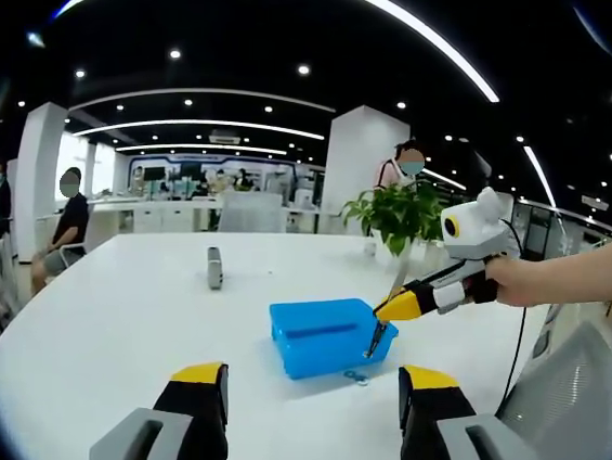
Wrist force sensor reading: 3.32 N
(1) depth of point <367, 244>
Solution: Around 0.997 m.
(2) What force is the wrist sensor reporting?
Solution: The wrist sensor is reporting a force of 3.32 N.
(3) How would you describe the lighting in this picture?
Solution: Bright indoor ceiling lighting
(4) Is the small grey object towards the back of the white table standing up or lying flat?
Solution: It is standing upright.
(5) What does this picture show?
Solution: A wide-angle view of an office shows a white table with a blue plastic container on it, a hand holding a white and yellow gripper tool, a leafy plant, and people in the background.
